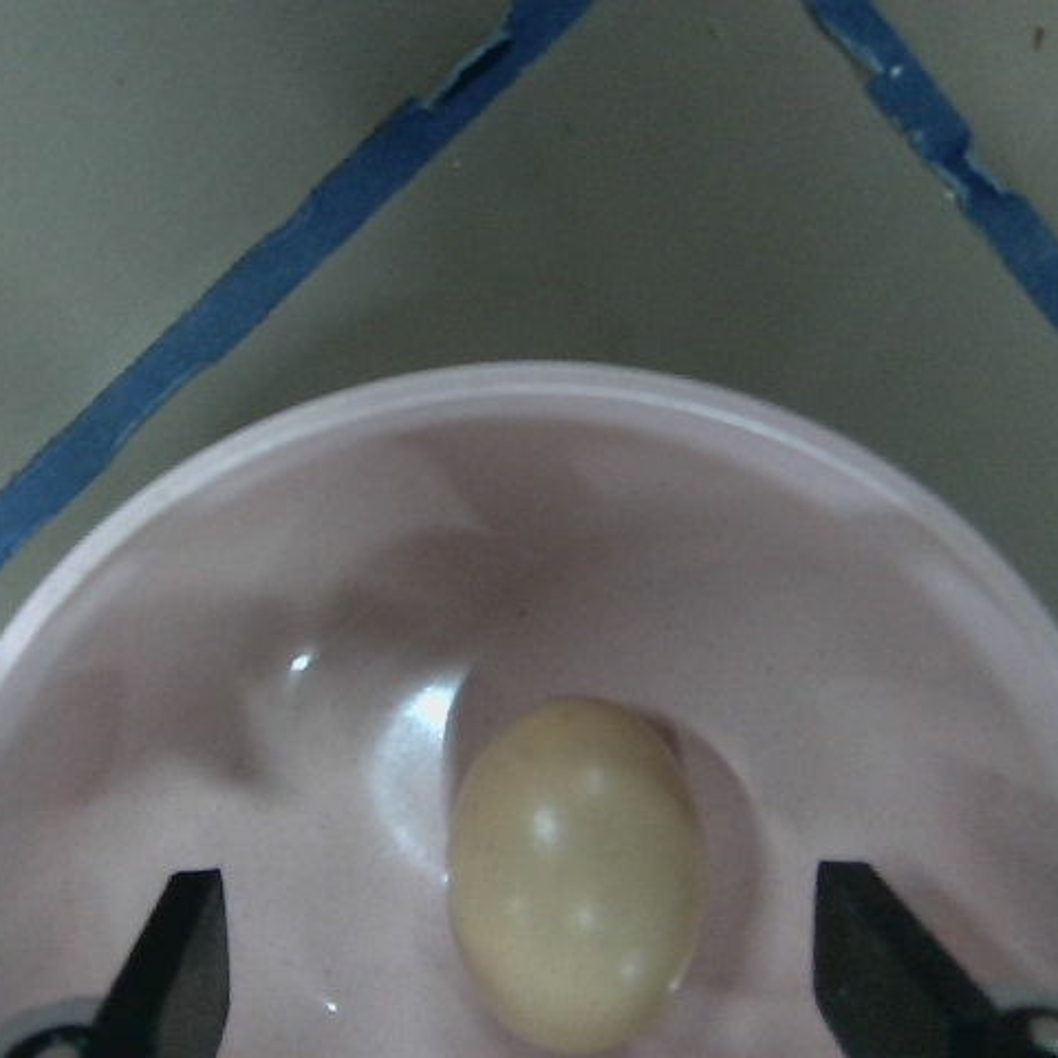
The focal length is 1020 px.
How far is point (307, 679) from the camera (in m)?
0.174
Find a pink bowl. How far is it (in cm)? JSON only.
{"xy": [254, 684], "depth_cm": 16.9}
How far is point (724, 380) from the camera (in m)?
0.183
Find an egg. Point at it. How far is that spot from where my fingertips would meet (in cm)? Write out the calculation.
Where the fingertips would meet: pixel (512, 899), depth ≈ 16.0 cm
Egg: pixel (576, 871), depth ≈ 16.2 cm
Ahead = object depth − fingertip depth = 16.2 − 16.0 = 0.2 cm
Right of the fingertips ≈ 1.0 cm
Down from the fingertips ≈ -0.4 cm
Straight-line distance = √(ahead² + right² + down²) = √(0.2² + 1.0² + (-0.4)²) = 1.1 cm
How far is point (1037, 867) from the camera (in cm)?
13.3
